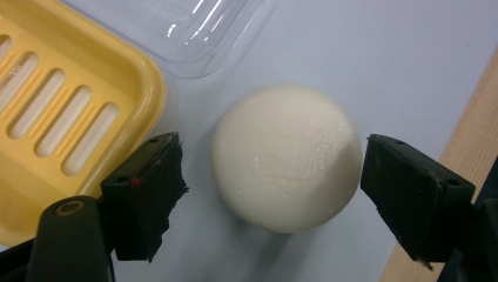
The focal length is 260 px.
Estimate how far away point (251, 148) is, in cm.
10.4
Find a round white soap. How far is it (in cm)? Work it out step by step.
Location: (285, 153)
Edge pixels: (286, 85), (286, 232)
Size in pixels = 232 - 85 = 147 px
Physical size ≈ 6.1 cm
Distance = focal length * physical size / size in pixels = 260 * 6.1 / 147 = 10.8 cm
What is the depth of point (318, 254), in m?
0.134
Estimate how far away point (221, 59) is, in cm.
14.6
